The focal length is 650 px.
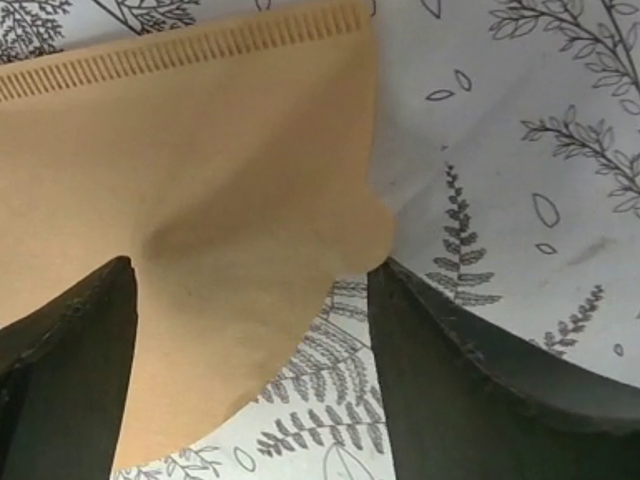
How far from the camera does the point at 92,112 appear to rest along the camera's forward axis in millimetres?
145

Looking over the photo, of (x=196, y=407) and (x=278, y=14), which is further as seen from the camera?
(x=196, y=407)

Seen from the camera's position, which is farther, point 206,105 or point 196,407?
point 196,407

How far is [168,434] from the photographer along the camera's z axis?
0.188 m

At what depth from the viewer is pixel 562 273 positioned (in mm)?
150

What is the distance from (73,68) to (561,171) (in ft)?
0.356

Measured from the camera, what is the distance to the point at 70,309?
0.348 feet

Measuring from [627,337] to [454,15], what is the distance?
0.274 ft

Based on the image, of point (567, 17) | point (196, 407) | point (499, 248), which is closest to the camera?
point (567, 17)

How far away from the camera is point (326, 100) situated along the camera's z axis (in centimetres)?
13.7

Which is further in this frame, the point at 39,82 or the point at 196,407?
the point at 196,407

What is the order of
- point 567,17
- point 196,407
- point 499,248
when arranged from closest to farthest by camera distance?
point 567,17, point 499,248, point 196,407

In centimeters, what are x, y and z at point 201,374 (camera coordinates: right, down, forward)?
(-3.2, 3.6, 17.5)

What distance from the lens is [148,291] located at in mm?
164

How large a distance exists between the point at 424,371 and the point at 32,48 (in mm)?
111

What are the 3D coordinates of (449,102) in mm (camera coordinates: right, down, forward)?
(27, -29, 136)

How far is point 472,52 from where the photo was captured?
0.131 meters

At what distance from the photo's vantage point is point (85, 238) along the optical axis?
0.161m

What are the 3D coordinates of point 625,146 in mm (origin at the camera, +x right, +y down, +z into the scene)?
(61, -19, 136)

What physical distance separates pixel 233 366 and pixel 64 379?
8.3cm

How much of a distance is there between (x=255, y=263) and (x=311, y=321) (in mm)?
21

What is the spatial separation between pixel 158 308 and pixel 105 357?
0.165 feet

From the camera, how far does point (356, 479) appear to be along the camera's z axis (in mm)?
188
